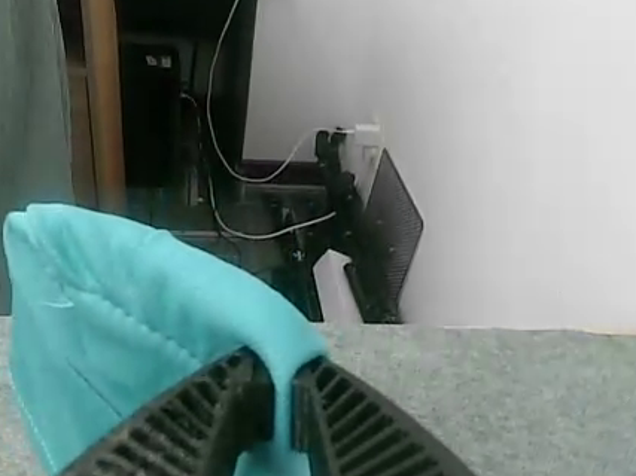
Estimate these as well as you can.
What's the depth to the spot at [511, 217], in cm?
92.0 centimetres
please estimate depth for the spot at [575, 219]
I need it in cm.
76.9 centimetres
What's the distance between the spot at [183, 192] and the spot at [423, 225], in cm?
78.7 centimetres
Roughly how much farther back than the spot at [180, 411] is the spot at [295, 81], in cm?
157.8 centimetres
